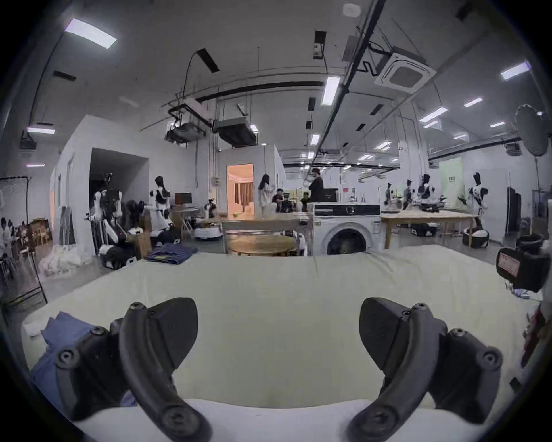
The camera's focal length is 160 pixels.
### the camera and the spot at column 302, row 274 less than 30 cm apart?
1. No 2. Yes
1

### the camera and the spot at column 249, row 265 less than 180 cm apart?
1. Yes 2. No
1

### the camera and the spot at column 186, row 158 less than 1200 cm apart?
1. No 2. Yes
2

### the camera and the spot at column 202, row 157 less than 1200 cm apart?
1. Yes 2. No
1

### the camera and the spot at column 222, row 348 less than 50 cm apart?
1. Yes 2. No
1

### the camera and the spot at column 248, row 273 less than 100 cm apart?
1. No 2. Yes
2

